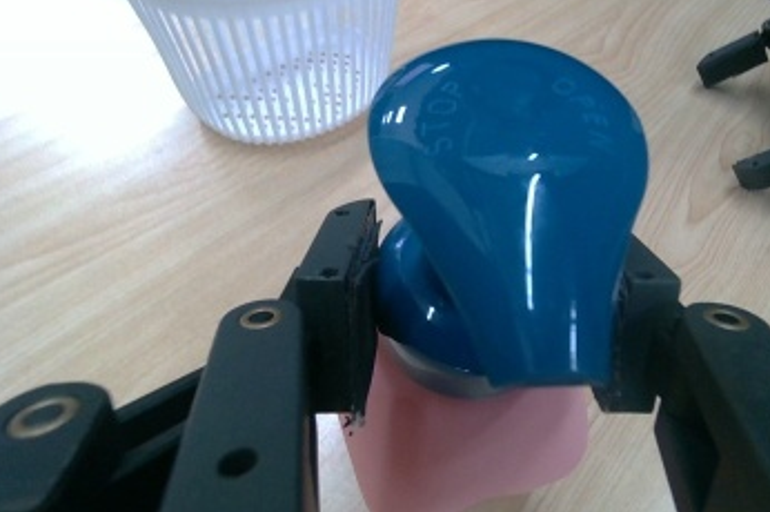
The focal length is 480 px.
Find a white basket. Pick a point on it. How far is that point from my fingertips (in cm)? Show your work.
Where the fingertips would meet: at (457, 226), depth ~ 10.8 cm
White basket: at (265, 56), depth ~ 22.9 cm
Forward = object depth - fingertip depth = 22.9 - 10.8 = 12.1 cm
Right of the fingertips ~ -8.6 cm
Down from the fingertips ~ -8.6 cm
Straight-line distance = sqrt(forward**2 + right**2 + down**2) = sqrt(12.1**2 + (-8.6)**2 + (-8.6)**2) = 17.2 cm
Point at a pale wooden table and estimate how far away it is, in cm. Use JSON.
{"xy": [32, 47], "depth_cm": 31.7}
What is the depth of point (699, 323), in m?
0.074
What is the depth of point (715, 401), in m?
0.062
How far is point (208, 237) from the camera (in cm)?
24.7
